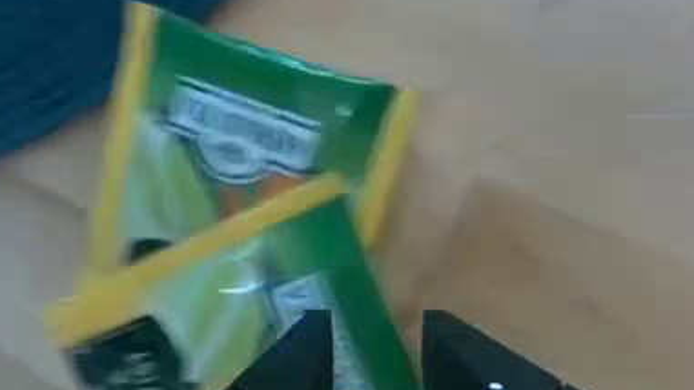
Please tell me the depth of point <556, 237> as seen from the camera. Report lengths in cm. 10.7
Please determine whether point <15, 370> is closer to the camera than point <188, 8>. Nope.
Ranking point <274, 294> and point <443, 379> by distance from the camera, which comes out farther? point <274, 294>
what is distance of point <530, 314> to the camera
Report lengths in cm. 10.9
